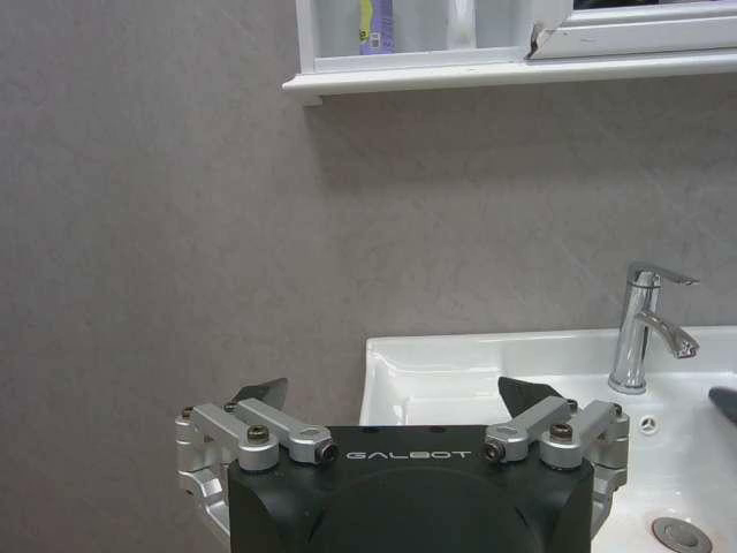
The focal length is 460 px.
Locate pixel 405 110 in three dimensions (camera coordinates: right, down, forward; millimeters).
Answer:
(51, -250, 656)

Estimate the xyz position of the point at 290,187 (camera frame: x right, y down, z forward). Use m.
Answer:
(-0.122, -0.145, 0.692)

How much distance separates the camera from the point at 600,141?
65.7 cm

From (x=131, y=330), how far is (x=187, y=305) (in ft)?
0.361

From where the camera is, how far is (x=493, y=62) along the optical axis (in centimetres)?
54.4

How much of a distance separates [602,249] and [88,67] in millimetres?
821

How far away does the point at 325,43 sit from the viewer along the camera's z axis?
63.5cm

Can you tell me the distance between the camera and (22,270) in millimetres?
744

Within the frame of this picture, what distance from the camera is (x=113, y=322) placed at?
0.761 m

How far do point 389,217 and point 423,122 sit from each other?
14.6 centimetres

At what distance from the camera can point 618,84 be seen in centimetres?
63.7

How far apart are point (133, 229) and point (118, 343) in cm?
20.4

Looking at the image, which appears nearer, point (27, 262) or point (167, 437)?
point (27, 262)

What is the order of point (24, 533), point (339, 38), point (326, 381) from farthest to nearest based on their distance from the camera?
point (24, 533), point (326, 381), point (339, 38)

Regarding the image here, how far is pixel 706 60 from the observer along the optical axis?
0.521m

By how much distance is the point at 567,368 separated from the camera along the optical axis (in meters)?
0.717

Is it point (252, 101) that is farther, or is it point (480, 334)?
point (480, 334)

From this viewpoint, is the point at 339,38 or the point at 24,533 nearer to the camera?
the point at 339,38

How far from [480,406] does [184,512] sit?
0.606m

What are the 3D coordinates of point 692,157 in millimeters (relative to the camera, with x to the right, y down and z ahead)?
(473, -183, 658)

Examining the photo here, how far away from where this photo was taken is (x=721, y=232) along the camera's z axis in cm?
68.4

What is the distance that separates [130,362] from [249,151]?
0.420 meters

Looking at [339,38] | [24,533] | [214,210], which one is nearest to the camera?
[339,38]
